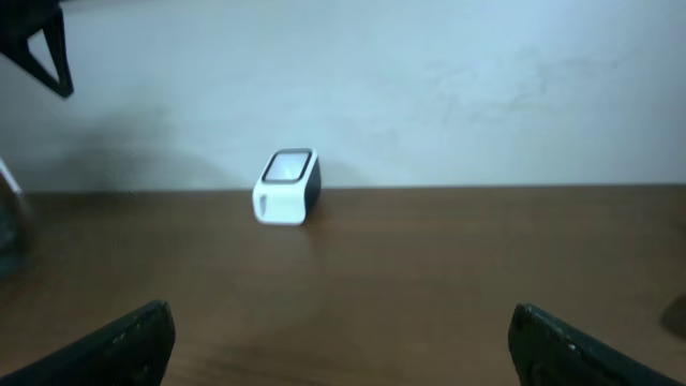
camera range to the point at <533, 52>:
505 mm.
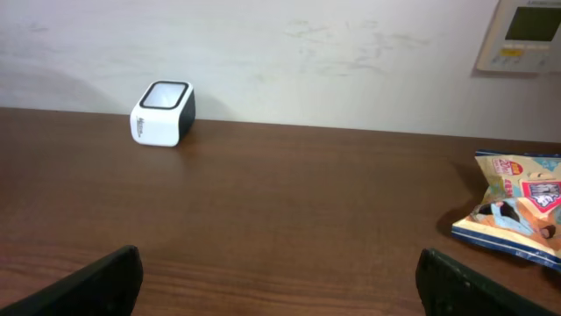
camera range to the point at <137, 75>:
605 mm.
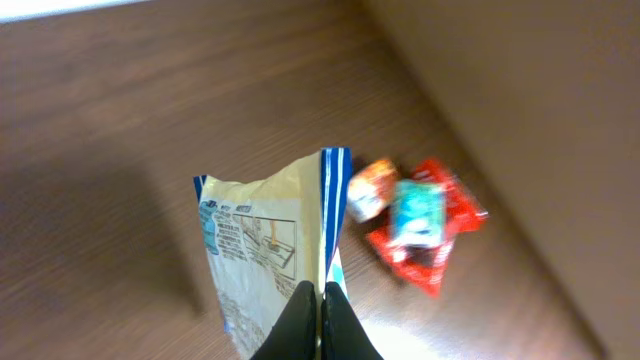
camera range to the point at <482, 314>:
446 mm.
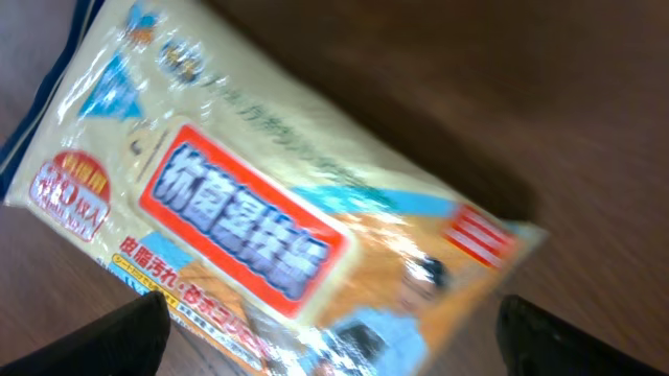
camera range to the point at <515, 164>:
154 mm.
